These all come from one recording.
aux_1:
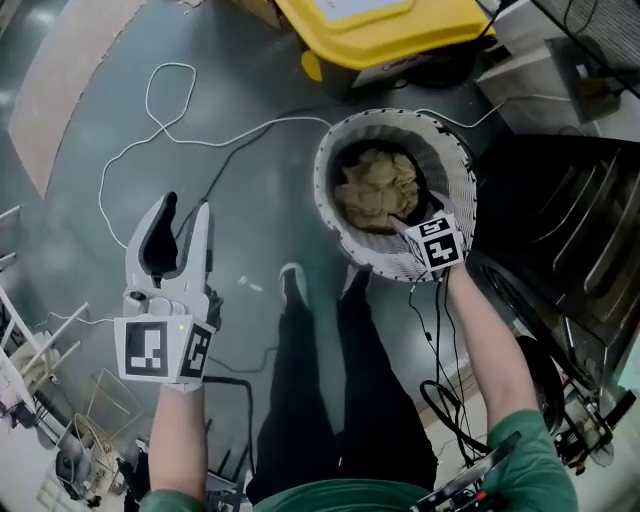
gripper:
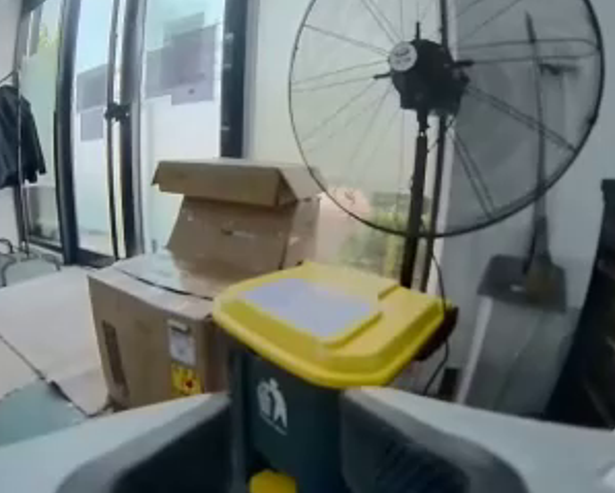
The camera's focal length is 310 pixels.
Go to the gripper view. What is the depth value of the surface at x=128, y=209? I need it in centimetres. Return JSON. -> {"value_cm": 177.2}
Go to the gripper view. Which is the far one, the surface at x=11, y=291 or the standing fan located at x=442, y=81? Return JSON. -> {"value": "surface at x=11, y=291"}
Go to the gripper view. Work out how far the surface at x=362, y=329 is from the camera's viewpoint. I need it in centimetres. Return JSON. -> {"value_cm": 48.7}
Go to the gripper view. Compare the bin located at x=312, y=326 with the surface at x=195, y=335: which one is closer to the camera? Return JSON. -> {"value": "bin located at x=312, y=326"}
